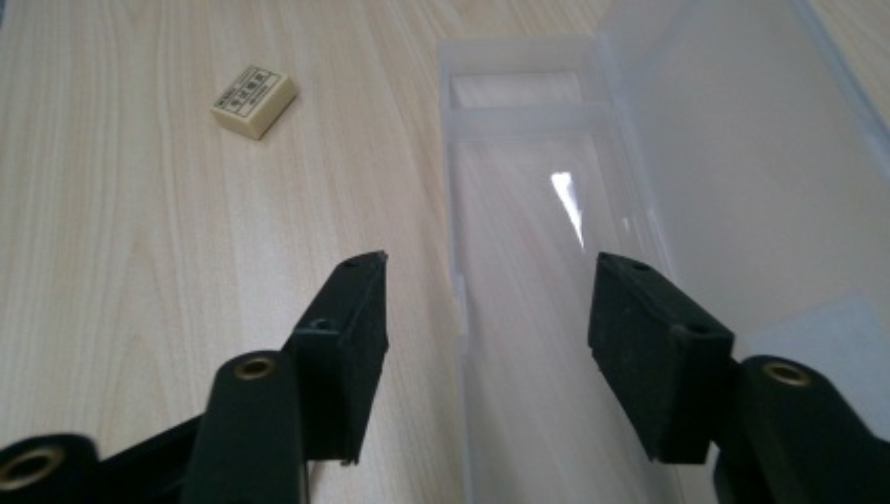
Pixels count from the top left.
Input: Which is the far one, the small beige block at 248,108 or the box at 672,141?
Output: the small beige block
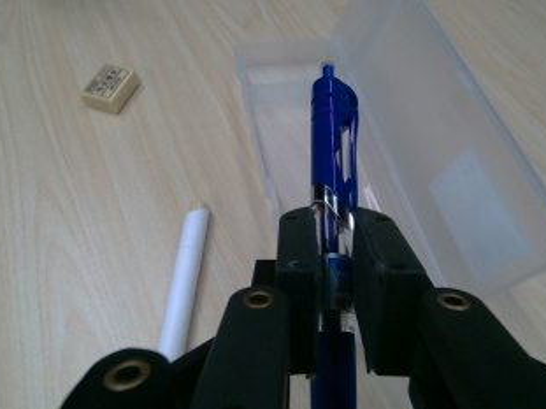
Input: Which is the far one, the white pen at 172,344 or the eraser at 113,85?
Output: the eraser
